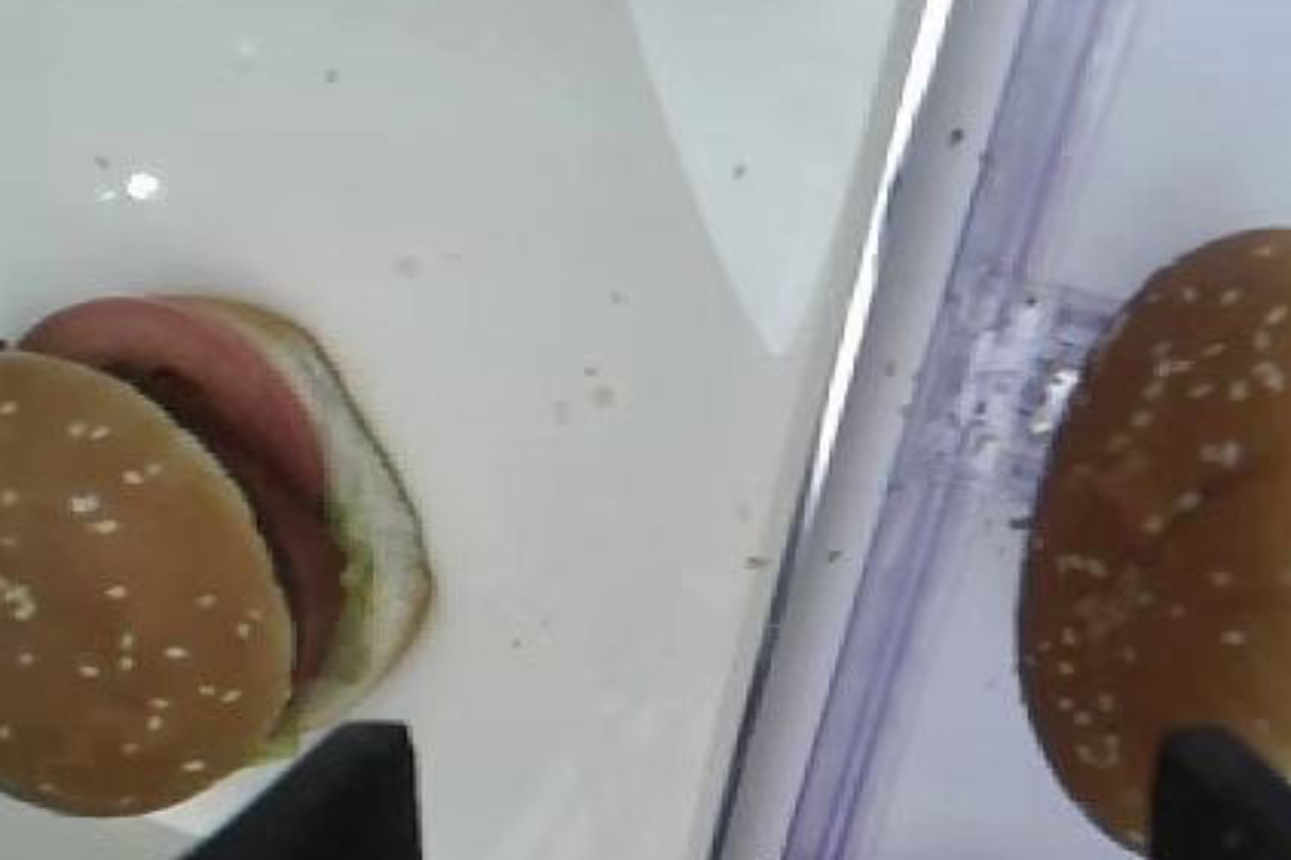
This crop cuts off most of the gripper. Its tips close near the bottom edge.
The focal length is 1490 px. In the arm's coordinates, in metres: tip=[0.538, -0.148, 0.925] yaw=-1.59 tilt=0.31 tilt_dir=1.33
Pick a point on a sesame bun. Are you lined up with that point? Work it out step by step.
Sesame bun: at (1219, 497)
Going straight down, the gripper lands at: (1041, 368)
Gap right in the image: about 0.031 m
Gap up in the image: about 0.006 m (measured in the arm's xy plane; from this camera angle, the point appears below the landing spot)
Image right, in the arm's axes = (cos(yaw), sin(yaw)) = (cos(-1.59), sin(-1.59)) = (-0.019, -1.000)
Image up, in the arm's axes = (-sin(yaw), cos(yaw)) = (1.000, -0.019)
Move = gap right * image right + gap up * image up = 0.031 * (-0.019, -1.000) + 0.006 * (1.000, -0.019) = (0.005, -0.031) m
Goal = tip + move = (0.538, -0.148) + (0.005, -0.031) = (0.543, -0.179) m
Length of the move = sqrt(0.005^2 + (-0.031)^2) = 0.031 m
Lined up (within 0.02 m)? 0.031 >= 0.02, so no
